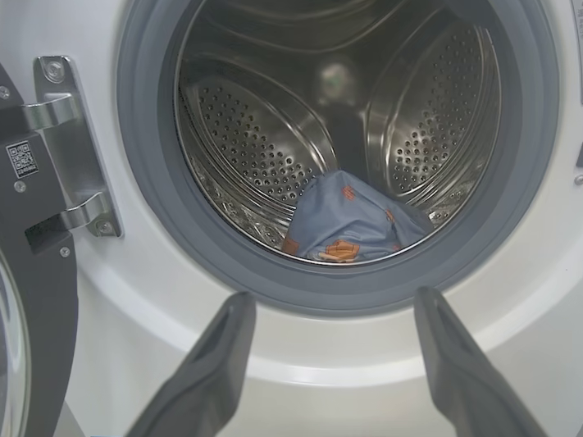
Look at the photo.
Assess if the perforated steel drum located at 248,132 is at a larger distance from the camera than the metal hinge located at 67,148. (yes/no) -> yes
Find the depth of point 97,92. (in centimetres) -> around 30.6cm
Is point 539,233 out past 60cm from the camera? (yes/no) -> no
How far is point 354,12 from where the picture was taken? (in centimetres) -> around 54.7cm
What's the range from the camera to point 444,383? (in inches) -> around 3.0in
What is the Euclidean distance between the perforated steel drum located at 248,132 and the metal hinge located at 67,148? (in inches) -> around 15.1in
